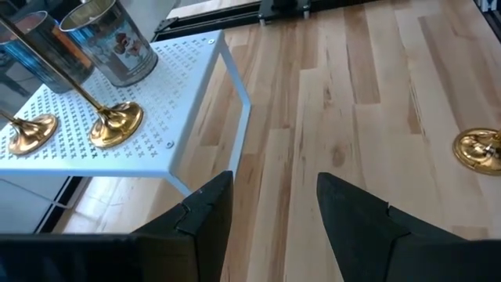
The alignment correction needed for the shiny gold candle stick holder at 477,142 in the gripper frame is 27.0 cm to the right and 5.0 cm down.
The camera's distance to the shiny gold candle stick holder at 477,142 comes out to 31.2 cm.
